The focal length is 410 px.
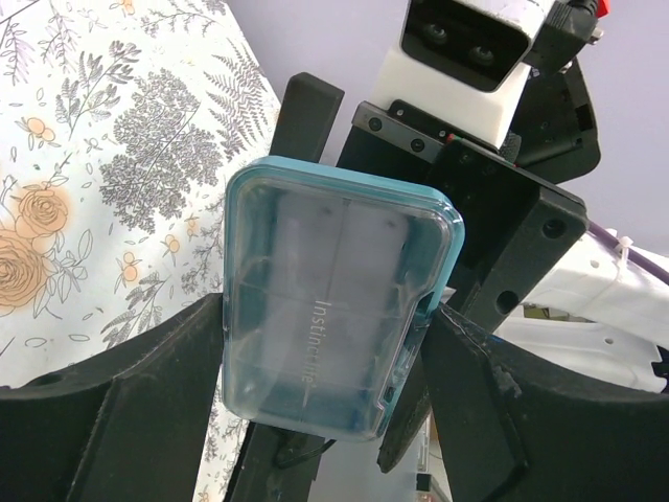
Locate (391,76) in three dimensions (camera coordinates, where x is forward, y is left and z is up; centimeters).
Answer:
(17.3, -2.8, 7.6)

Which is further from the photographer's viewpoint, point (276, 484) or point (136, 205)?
point (276, 484)

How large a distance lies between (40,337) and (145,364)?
19.2 cm

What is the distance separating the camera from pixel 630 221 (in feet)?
1.912

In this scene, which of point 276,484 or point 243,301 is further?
point 276,484

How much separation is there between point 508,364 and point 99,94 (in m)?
0.315

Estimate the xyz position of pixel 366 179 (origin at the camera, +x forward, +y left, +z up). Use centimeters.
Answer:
(11.3, -1.1, 2.1)

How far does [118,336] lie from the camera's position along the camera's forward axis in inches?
10.66

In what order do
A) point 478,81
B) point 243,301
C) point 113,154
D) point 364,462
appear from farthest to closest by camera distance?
point 364,462 > point 113,154 > point 478,81 > point 243,301

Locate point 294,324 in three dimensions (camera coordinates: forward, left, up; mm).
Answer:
(136, 11, -23)

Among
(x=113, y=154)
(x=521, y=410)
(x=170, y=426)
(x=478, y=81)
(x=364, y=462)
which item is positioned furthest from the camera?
(x=364, y=462)

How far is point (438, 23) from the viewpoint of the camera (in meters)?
0.143

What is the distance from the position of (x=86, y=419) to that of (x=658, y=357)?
426 mm

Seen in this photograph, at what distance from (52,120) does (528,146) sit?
11.14 inches

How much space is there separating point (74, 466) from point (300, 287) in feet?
0.251

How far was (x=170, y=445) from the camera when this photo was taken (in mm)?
95

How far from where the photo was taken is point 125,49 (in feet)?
1.030

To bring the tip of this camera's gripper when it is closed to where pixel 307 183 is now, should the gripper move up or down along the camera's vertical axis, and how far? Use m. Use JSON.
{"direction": "up", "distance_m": 0.037}

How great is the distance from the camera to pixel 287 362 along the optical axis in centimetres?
14.3

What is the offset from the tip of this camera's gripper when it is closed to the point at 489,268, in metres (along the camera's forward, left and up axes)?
(0.015, -0.067, 0.013)

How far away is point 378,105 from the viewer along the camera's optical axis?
0.182 m

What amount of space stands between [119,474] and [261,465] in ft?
1.131

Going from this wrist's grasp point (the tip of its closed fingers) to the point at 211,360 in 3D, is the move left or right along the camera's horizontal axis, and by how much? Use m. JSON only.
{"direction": "left", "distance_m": 0.035}

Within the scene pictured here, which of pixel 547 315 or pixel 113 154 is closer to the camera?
pixel 113 154

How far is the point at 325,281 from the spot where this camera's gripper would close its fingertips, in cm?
2.4

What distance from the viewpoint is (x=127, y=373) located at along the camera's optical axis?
0.077 meters

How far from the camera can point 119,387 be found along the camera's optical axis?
7.1 centimetres
